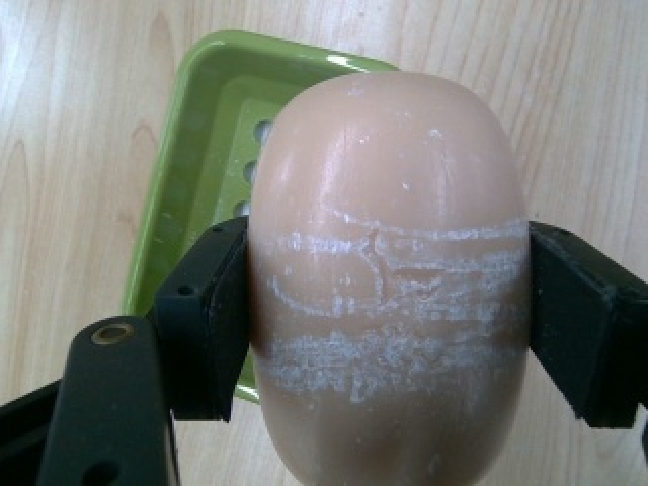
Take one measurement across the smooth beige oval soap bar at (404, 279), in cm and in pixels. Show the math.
True size ≈ 4.8 cm
Endpoints: (252, 279), (529, 279)
Size in pixels = 529 - 252 = 277 px
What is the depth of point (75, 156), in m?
0.203
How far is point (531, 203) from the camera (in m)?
0.176
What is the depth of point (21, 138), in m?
0.207
